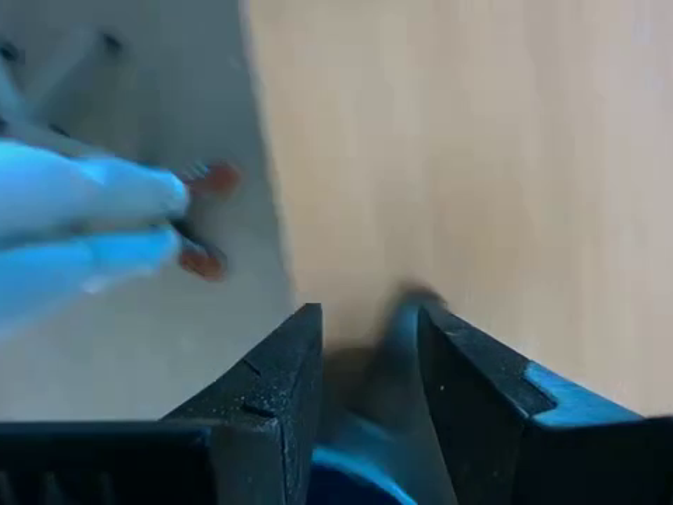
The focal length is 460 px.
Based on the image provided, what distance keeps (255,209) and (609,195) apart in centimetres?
113.7

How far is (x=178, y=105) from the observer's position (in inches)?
51.53

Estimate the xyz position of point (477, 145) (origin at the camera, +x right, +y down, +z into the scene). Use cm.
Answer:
(6.6, -5.0, 21.2)

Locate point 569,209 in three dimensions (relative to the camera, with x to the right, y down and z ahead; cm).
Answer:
(10.6, -1.9, 20.6)

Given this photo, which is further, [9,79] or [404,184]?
[9,79]

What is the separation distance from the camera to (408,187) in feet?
0.731

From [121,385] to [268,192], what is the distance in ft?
2.634

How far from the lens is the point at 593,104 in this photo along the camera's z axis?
0.651 feet

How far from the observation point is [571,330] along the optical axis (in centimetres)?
21.3

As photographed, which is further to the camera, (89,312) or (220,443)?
(89,312)

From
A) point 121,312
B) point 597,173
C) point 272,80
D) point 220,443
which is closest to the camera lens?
point 220,443

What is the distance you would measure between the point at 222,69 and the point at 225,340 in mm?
771

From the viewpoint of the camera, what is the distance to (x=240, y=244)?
1.300 metres

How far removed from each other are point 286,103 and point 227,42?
1172 millimetres

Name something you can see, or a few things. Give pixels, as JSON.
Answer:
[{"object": "dark blue mug", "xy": [354, 474]}]

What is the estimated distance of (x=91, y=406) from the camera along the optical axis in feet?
4.952

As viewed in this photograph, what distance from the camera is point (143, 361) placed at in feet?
4.681

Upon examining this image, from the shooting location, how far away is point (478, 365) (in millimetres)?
73
